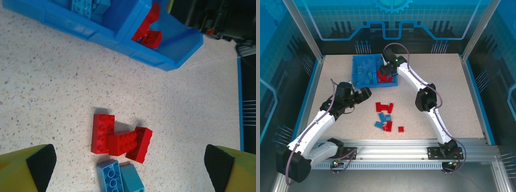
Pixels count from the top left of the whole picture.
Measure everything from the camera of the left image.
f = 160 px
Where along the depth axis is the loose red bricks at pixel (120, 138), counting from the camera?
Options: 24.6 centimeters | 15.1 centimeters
24.6 centimeters
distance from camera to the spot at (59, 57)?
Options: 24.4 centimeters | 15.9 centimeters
24.4 centimeters
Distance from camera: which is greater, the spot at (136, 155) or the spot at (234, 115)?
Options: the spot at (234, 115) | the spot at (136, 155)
the spot at (234, 115)
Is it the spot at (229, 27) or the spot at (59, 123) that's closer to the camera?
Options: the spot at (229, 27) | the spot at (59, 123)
the spot at (229, 27)
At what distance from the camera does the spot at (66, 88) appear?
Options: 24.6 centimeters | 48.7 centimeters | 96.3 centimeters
24.6 centimeters
